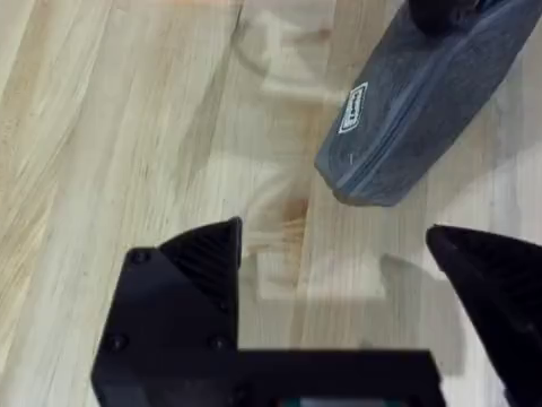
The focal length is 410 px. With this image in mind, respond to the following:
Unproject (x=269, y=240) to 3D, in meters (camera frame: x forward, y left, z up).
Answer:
(0.336, 0.002, -0.030)

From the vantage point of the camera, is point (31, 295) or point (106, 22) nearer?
point (31, 295)

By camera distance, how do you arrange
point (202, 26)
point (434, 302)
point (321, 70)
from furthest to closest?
1. point (202, 26)
2. point (321, 70)
3. point (434, 302)

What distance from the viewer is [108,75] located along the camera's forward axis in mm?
395

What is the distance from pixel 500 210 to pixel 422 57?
0.14 metres

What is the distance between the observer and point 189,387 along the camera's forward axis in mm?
117

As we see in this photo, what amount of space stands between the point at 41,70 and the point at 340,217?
0.33 metres

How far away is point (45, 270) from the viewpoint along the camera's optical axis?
34.6cm

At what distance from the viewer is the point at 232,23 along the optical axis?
0.40 meters

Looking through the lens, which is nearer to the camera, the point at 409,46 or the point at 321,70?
the point at 409,46

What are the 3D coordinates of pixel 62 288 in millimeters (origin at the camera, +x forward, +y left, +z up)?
(340, 178, -73)

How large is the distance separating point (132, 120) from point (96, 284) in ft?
0.50

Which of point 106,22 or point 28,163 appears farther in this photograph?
point 106,22

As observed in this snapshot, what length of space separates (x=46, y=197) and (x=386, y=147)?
0.974 feet

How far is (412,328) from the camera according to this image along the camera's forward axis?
30.9cm

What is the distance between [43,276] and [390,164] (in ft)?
0.98

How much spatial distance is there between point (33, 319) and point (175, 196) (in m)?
0.16

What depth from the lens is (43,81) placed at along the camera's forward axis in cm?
40.1

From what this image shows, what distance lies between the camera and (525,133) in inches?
13.53

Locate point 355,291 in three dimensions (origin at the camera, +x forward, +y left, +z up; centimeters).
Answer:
(32.0, -6.4, -6.7)

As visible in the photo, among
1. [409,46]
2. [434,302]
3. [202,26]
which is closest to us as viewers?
[409,46]

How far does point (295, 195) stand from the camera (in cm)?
34.5

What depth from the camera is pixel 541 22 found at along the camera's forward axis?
371 mm
